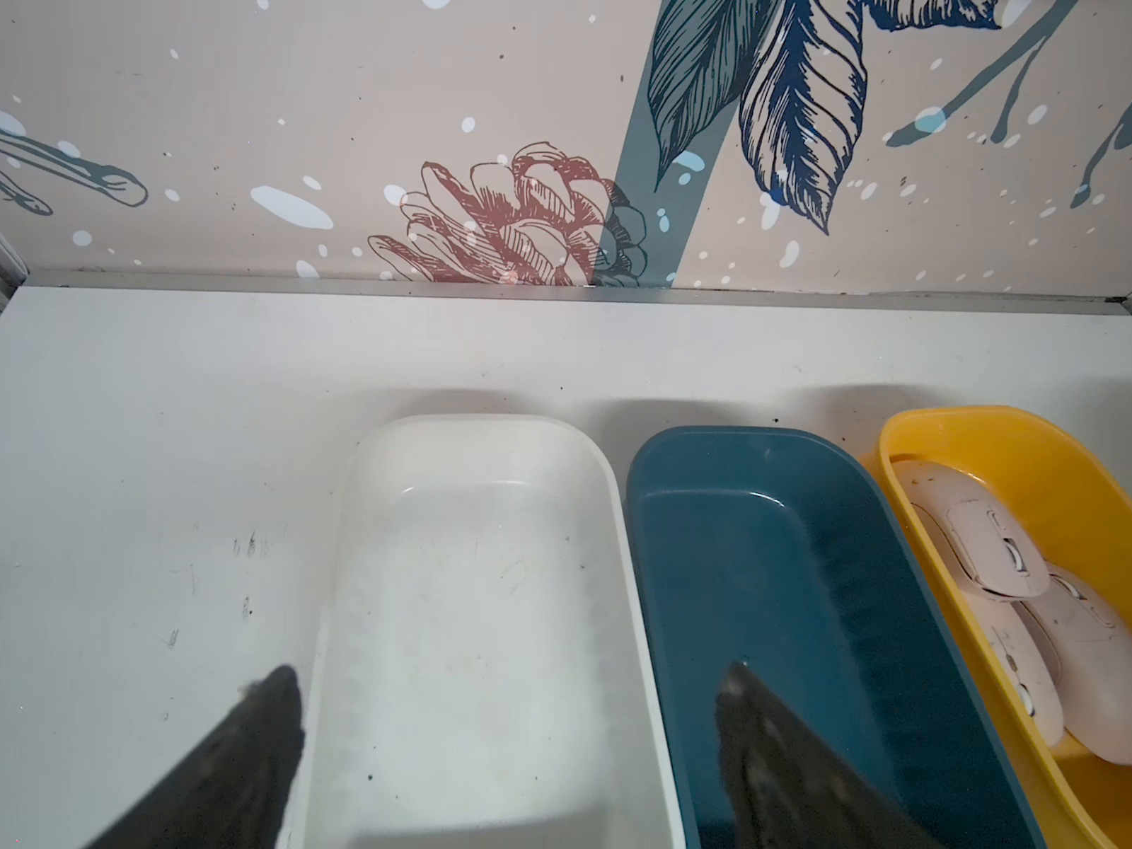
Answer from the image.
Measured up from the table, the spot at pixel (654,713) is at 0.066 m.
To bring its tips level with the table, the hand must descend 0.211 m.
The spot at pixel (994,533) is 0.051 m above the table.
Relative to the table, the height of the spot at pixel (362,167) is 0.085 m.
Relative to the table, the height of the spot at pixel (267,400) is 0.000 m.
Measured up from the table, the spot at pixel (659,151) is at 0.108 m.
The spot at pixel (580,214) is 0.052 m above the table.
